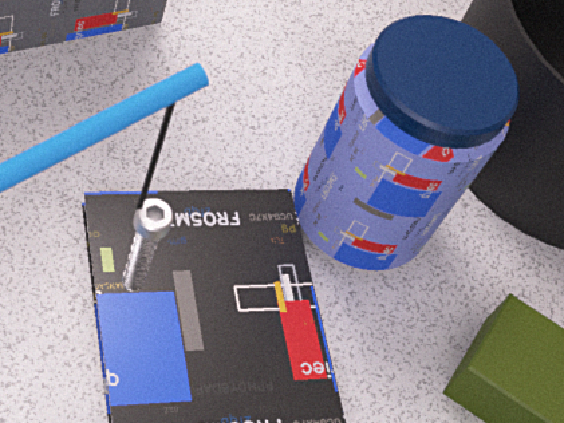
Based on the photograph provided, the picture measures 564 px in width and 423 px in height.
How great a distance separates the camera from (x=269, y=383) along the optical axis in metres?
0.581

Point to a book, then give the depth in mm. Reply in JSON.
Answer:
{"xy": [215, 354], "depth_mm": 581}

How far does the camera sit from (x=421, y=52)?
0.567 meters

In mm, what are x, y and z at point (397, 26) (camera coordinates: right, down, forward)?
(58, -94, 573)

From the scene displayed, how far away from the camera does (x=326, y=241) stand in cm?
63.6

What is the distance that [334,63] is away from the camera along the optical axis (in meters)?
0.735

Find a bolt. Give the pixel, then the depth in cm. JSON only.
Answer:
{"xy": [146, 240], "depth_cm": 36.3}

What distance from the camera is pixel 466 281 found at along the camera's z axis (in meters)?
0.668

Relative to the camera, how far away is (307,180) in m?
0.635

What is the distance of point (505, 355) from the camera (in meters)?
0.603

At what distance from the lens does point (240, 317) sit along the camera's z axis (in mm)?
598
